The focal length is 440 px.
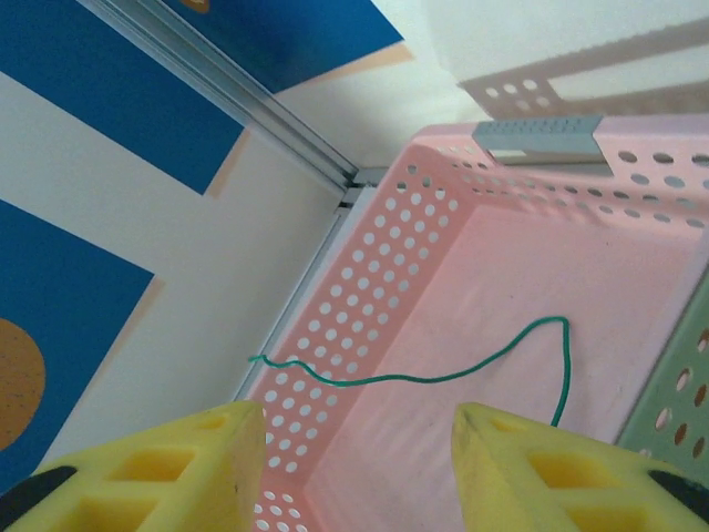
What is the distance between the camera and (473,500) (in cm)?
8.0

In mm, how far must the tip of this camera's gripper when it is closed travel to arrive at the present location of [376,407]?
239

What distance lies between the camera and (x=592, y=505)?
0.059m

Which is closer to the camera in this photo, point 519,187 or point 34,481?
point 34,481

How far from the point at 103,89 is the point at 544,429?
0.524 meters

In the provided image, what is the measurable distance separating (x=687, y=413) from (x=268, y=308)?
19.50 inches

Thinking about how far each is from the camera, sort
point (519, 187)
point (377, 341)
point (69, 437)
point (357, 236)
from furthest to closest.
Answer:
1. point (69, 437)
2. point (377, 341)
3. point (357, 236)
4. point (519, 187)

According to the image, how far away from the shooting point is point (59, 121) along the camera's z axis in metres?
0.438

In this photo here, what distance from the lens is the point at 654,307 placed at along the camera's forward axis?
21.3cm

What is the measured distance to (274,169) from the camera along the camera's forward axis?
1.835 feet

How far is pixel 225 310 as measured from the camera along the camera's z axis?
0.557 m

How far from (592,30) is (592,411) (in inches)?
7.49

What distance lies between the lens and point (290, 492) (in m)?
0.323

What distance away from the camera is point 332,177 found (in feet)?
1.911

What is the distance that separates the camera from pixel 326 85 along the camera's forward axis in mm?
418

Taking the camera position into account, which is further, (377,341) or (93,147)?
(93,147)

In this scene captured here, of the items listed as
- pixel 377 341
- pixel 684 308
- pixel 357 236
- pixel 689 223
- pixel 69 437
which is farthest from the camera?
pixel 69 437

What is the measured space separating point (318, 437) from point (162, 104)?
0.392m

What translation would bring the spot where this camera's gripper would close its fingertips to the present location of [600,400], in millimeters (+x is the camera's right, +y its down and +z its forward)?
(120, 32, 117)

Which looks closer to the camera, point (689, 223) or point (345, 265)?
point (689, 223)

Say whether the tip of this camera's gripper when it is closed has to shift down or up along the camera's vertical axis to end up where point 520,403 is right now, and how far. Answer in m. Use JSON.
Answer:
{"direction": "down", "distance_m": 0.043}

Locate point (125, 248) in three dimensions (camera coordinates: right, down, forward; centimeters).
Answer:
(-25.5, -1.9, 48.7)

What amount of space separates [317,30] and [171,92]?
22.8cm

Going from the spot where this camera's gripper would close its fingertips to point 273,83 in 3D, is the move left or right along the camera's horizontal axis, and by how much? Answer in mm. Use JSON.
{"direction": "left", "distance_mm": 88}

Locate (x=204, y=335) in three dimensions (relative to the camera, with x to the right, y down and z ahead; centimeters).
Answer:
(-18.7, 8.7, 54.9)

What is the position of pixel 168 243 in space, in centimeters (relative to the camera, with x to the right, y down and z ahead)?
(-21.5, -2.7, 50.9)

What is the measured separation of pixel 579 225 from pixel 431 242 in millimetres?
106
